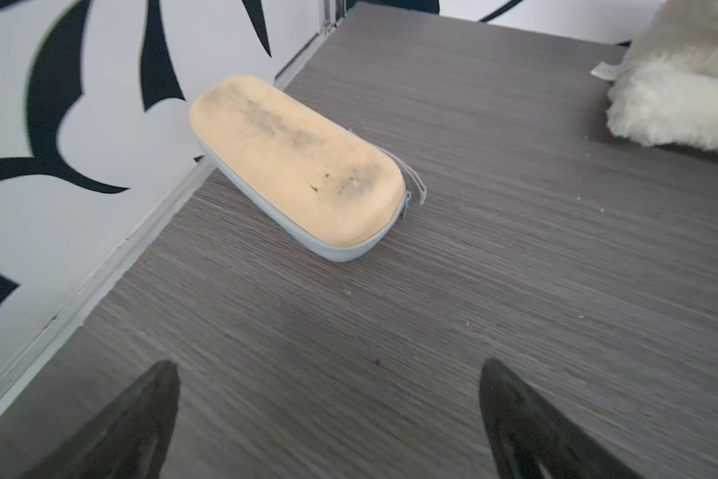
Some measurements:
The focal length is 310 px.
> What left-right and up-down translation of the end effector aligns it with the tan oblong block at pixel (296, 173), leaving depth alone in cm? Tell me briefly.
Approximately 1.6 cm left and 1.5 cm up.
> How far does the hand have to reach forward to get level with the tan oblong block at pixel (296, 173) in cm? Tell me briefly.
About 12.4 cm.
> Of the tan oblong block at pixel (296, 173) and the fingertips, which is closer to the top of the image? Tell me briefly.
The tan oblong block at pixel (296, 173) is closer to the top edge than the fingertips.
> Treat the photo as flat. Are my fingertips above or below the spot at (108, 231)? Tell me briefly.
The fingertips appear below the spot at (108, 231) in the photo.
